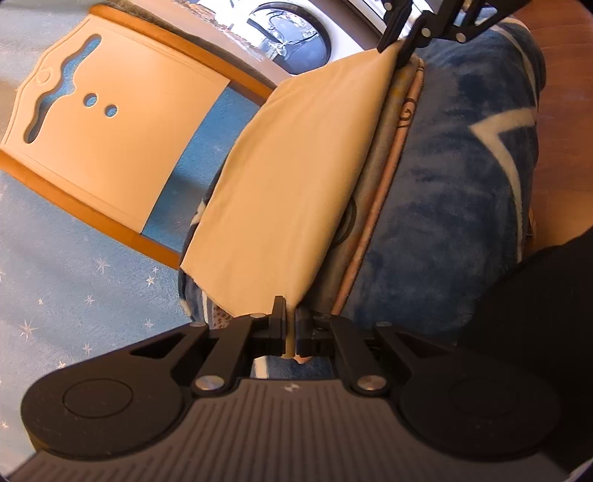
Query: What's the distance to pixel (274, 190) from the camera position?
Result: 21.4 cm
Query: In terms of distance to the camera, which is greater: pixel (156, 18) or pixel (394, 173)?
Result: Pixel (156, 18)
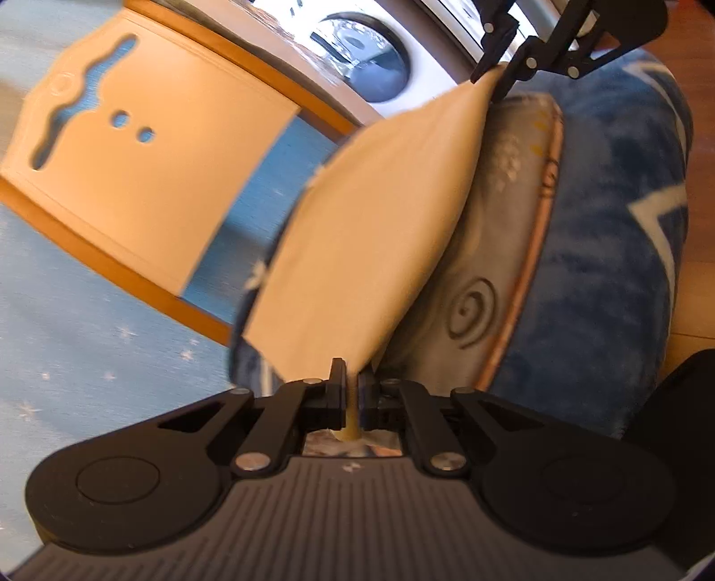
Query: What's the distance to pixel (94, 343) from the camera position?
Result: 37.1 cm
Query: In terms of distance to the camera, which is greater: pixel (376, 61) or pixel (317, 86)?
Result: Pixel (376, 61)
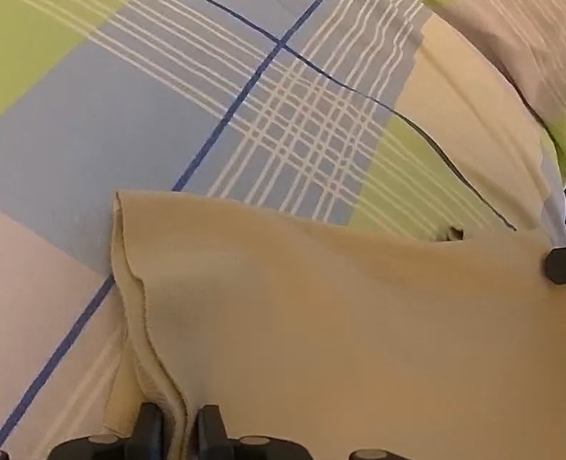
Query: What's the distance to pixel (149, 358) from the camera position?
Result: 15.4 cm
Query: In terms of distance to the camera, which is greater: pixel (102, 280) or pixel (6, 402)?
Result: Pixel (102, 280)
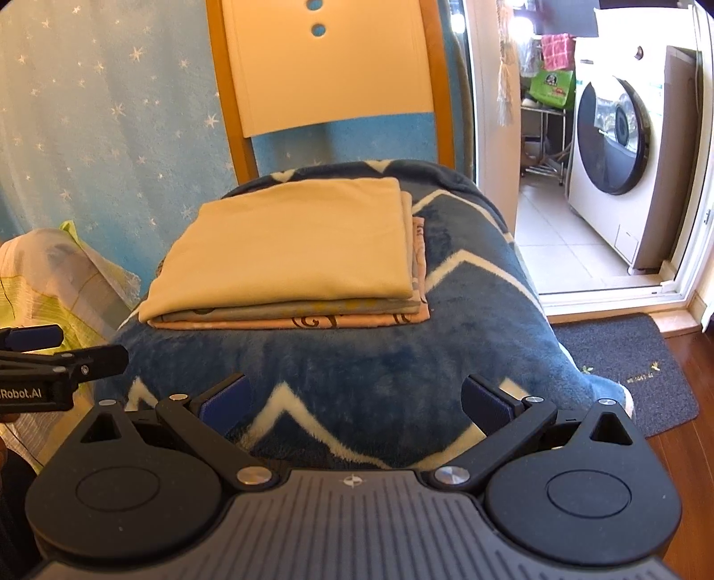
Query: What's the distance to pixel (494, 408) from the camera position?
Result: 10.2 cm
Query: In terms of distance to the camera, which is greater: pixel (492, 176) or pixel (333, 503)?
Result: Pixel (492, 176)
